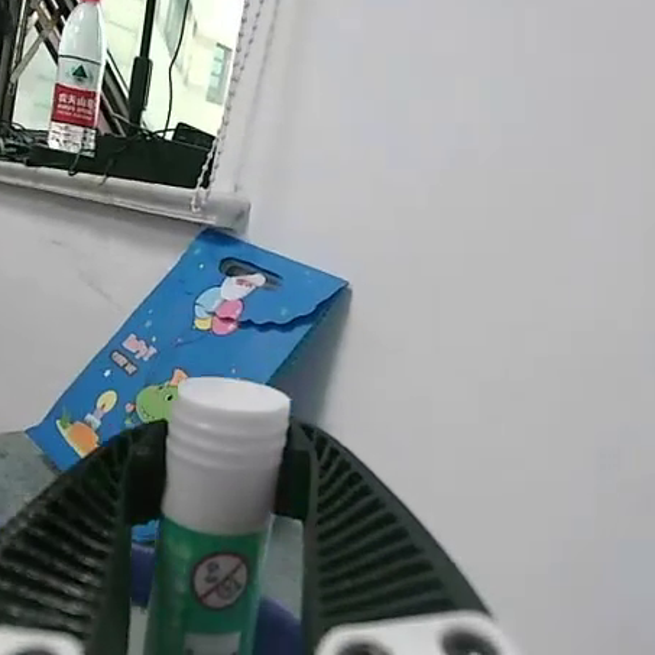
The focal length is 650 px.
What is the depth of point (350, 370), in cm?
52.0
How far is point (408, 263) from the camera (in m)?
0.489
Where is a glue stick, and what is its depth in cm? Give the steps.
Position in the image: (226, 434)
Edge pixels: (162, 512), (268, 527)
Size in the image = √((268 − 162)² + (527 − 512)²) = 107 px
Physical size ≈ 1.9 cm
Distance from the camera = focal length × physical size ÷ size in the image = 650 × 1.9 ÷ 107 = 11.5 cm
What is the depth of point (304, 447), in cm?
11.6
